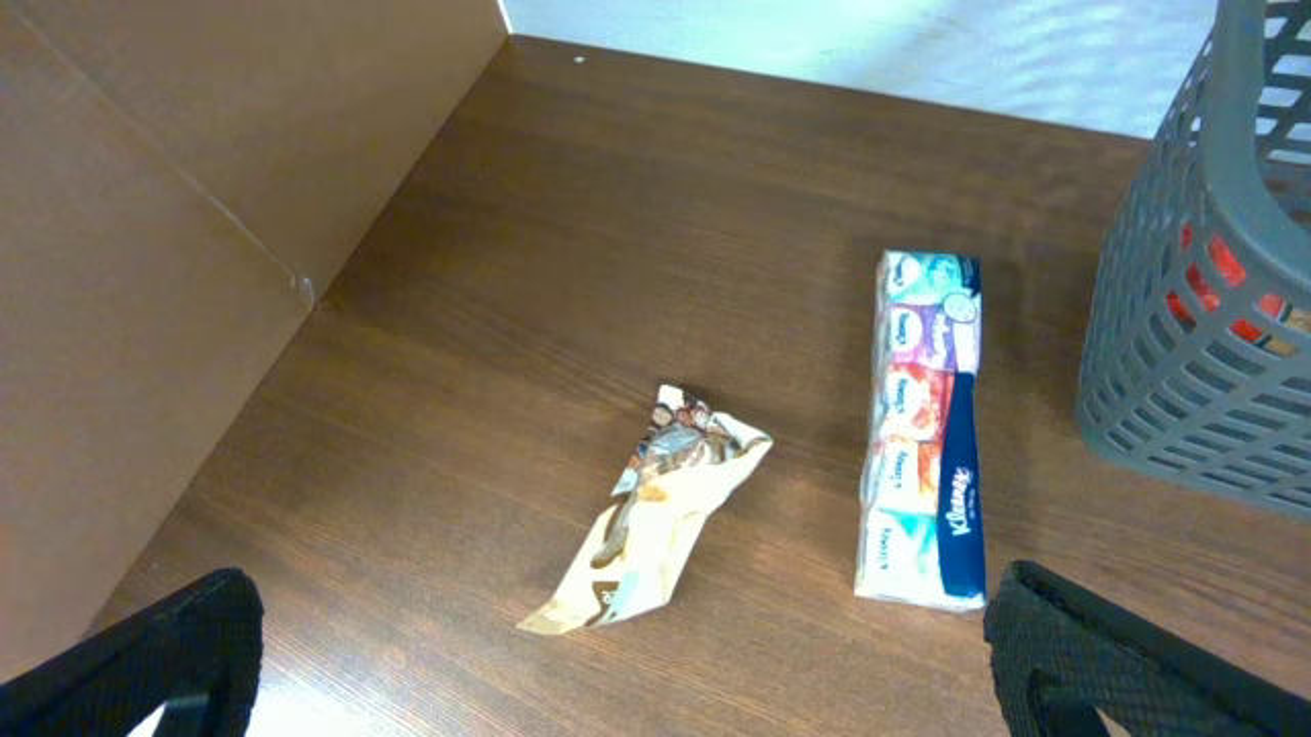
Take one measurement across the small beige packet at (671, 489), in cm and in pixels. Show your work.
True size ≈ 17.5 cm
Endpoints: (590, 625), (717, 414)
Size in the image = √((717 − 590)² + (625 − 414)²) = 246 px
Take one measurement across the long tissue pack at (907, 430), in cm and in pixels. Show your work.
True size ≈ 6.7 cm
Endpoints: (871, 430), (974, 430)
Size in the image = 974 − 871 = 103 px
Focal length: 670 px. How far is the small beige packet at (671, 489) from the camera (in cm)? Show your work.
Distance = focal length × true size / size in the image = 670 × 17.5 / 246 = 47.7 cm
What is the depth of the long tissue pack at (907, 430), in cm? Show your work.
Distance = focal length × true size / size in the image = 670 × 6.7 / 103 = 43.6 cm
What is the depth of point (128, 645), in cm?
7.0
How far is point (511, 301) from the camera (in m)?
0.637
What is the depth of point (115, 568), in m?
0.554
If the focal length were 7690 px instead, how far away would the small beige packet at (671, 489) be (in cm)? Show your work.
Distance = focal length × true size / size in the image = 7690 × 17.5 / 246 = 547.1 cm
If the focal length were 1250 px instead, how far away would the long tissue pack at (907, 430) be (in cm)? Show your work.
Distance = focal length × true size / size in the image = 1250 × 6.7 / 103 = 81.3 cm
